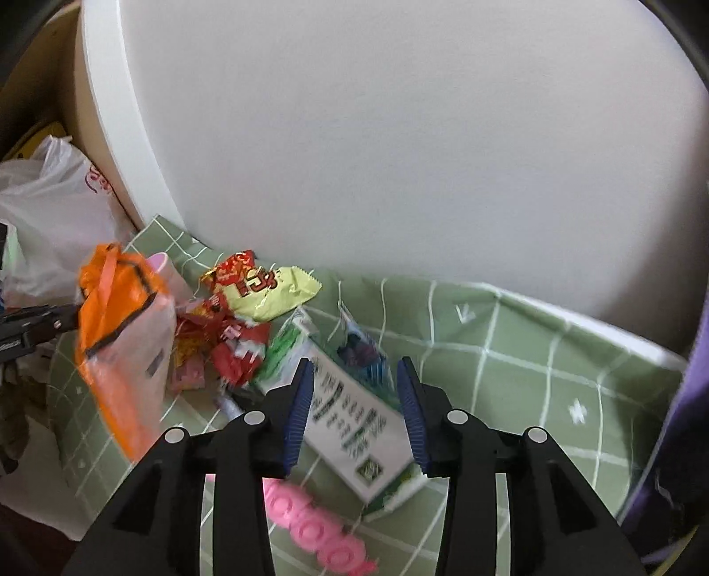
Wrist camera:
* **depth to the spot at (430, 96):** 111 mm
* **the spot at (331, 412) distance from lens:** 175 mm
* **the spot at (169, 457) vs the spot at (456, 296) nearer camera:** the spot at (169, 457)
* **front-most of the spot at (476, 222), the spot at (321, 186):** the spot at (476, 222)
